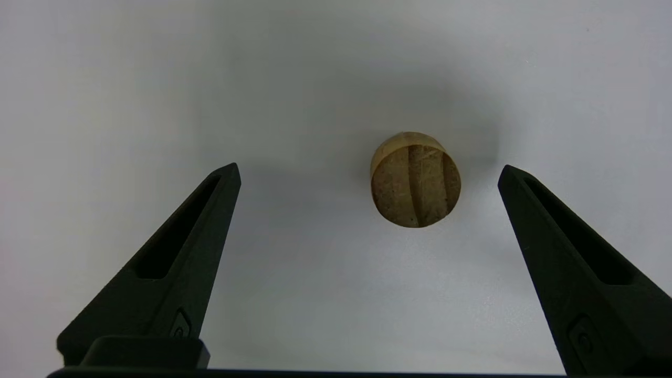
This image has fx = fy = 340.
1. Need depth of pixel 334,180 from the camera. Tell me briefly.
Looking through the camera, pixel 334,180 is about 14.8 centimetres away.
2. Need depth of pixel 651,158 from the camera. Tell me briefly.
Looking through the camera, pixel 651,158 is about 13.2 centimetres away.
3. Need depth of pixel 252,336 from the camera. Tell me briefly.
Looking through the camera, pixel 252,336 is about 18.6 centimetres away.
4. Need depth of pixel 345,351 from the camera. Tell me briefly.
Looking through the camera, pixel 345,351 is about 18.3 centimetres away.
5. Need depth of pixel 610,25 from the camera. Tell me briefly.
Looking through the camera, pixel 610,25 is about 11.7 centimetres away.
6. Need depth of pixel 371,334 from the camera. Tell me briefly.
Looking through the camera, pixel 371,334 is about 17.6 centimetres away.
